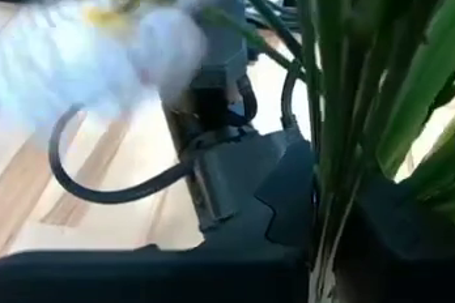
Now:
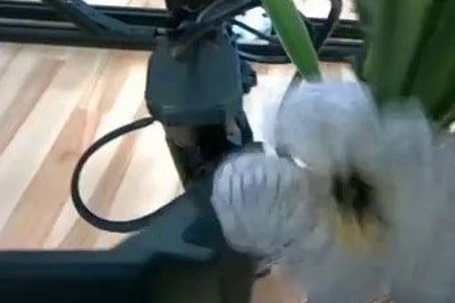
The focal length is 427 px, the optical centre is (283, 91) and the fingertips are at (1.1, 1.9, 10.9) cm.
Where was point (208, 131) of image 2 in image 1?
[205, 98]
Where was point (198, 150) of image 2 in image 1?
[195, 119]
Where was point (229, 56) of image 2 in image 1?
[231, 15]
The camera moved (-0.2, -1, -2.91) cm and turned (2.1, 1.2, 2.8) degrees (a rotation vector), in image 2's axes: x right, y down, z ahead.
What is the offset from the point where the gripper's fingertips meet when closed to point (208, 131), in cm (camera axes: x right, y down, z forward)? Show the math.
Match in image 1: (205, 98)
Lens distortion: small
Without the rotation = (205, 98) rotated by (-2.1, -1.2, -2.8) degrees = (196, 118)
Shift in y = 118 − 131 = -13 px
Pixels from centre = 118 − 91 = 27 px
Depth = (focal length × move down − pixels from centre × move ahead) / shift = (427 × (-1) − 27 × (-2.91)) / (-13) = (-427 − (-78.57)) / (-13) = -348.43 / (-13) = 26.8 cm
Right of the camera = (x − centre x) × depth / focal length = (208 − 283) × 26.8 / 427 = -4.7 cm
Down from the camera = (y − centre y) × depth / focal length = (131 − 91) × 26.8 / 427 = 2.5 cm
Offset = (right, down, depth) − fingertips = (-4.7, 2.5, 26.8) − (1.1, 1.9, 10.9) = (-5.8, 0.6, 15.9) cm
Would the fingertips close on that exact spot? no
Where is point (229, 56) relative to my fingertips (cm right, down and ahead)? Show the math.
Match in image 1: (231, 15)
Lens distortion: small
Without the rotation = (231, 15) rotated by (-2.1, -1.2, -2.8) degrees = (219, 34)
Shift in y = 34 − 56 = -22 px
Pixels from centre = 34 − 91 = -57 px
Depth = (focal length × move down − pixels from centre × move ahead) / shift = (427 × (-1) − (-57) × (-2.91)) / (-22) = (-427 − 165.87) / (-22) = -592.87 / (-22) = 26.9 cm
Right of the camera = (x − centre x) × depth / focal length = (229 − 283) × 26.9 / 427 = -3.4 cm
Down from the camera = (y − centre y) × depth / focal length = (56 − 91) × 26.9 / 427 = -2.2 cm
Offset = (right, down, depth) − fingertips = (-3.4, -2.2, 26.9) − (1.1, 1.9, 10.9) = (-4.5, -4.1, 16.0) cm
Would the fingertips close on that exact spot? no
